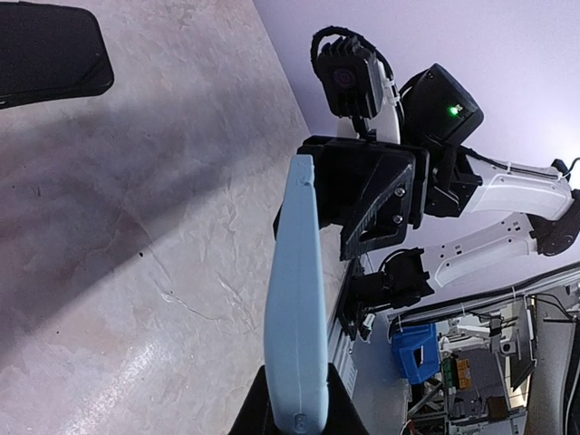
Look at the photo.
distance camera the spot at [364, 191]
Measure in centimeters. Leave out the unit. 19.5
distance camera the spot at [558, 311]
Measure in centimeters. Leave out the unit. 62.1
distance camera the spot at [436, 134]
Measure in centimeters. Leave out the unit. 26.4
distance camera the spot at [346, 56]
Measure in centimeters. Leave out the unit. 17.8
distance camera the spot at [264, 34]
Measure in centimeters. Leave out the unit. 55.3
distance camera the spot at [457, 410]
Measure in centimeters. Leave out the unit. 292.3
